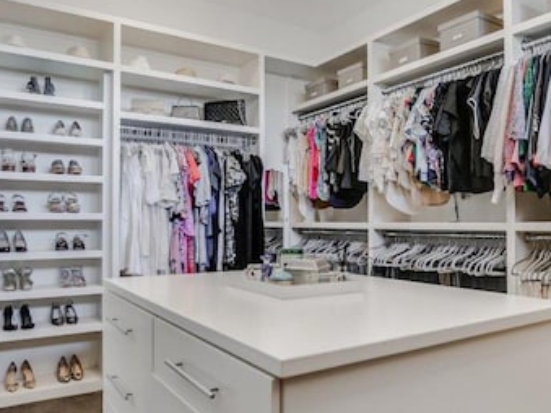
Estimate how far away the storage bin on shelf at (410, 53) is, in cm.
308.6
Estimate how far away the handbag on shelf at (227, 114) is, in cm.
376.0
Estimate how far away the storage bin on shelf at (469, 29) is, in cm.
272.9
